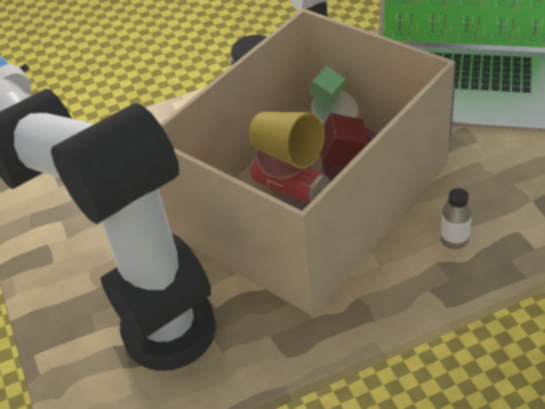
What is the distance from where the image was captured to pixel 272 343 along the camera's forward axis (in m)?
1.25

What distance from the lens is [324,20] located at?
1.45 meters

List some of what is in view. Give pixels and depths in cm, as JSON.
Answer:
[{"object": "cube", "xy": [342, 139], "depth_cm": 137.0}, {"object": "bottle", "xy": [456, 220], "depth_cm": 130.1}]

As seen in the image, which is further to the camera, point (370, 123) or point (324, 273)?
point (370, 123)

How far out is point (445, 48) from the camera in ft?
5.58

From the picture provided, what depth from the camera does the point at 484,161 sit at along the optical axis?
4.863 ft

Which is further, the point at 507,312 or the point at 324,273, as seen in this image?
the point at 507,312

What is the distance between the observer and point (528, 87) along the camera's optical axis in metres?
1.59

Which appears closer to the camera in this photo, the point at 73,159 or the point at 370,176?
the point at 73,159

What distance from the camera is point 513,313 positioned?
225.2 centimetres

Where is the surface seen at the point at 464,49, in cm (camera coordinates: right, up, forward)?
(38.4, 30.9, 169.2)

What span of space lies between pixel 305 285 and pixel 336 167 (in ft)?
0.91

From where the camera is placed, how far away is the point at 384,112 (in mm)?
1496

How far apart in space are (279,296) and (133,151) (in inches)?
16.19

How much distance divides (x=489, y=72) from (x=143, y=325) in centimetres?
87.4

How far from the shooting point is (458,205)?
128.8 cm

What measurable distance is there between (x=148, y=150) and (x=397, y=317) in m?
0.48

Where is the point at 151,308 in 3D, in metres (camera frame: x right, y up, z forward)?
(-0.165, -0.141, 1.149)
